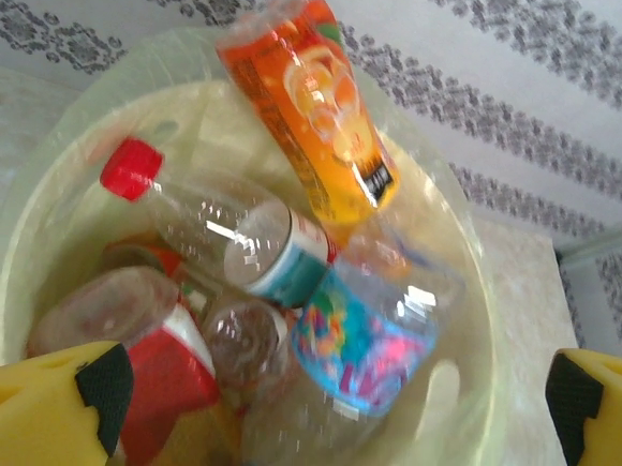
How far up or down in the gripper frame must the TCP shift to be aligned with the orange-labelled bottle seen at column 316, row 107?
up by 2.5 cm

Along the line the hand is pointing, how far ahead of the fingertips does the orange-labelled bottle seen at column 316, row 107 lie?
approx. 15.0 cm

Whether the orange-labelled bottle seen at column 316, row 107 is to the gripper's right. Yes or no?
no

